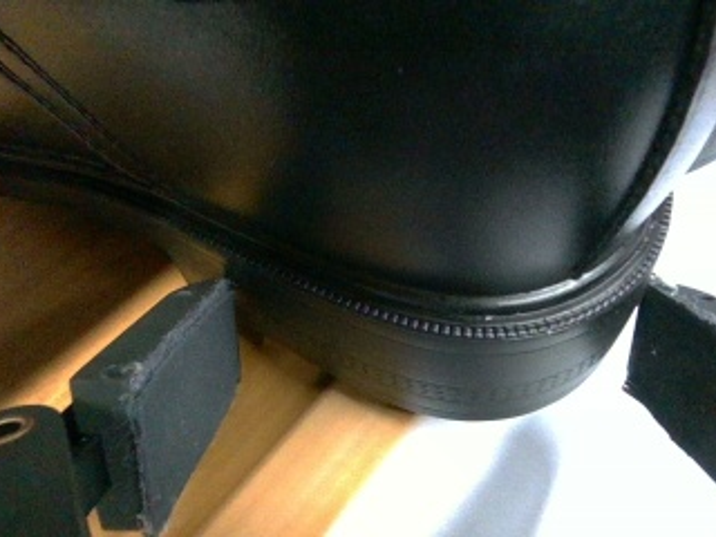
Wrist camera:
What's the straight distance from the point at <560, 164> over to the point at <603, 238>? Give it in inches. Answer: 0.5
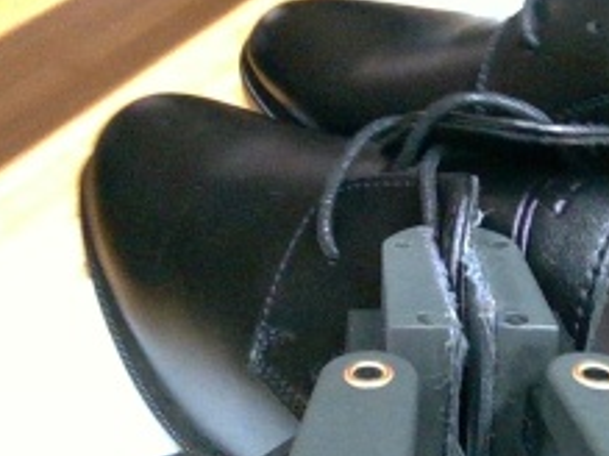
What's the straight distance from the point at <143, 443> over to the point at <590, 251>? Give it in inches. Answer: 6.2
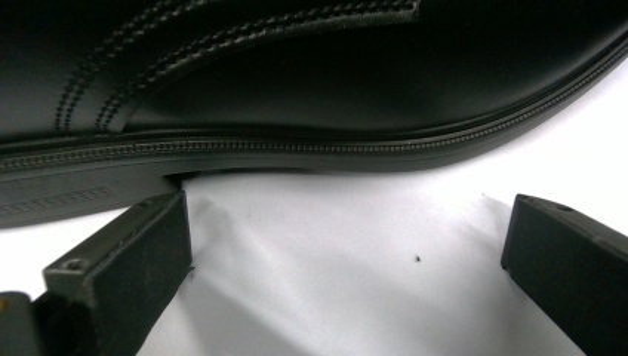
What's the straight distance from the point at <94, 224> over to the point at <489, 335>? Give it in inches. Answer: 4.8
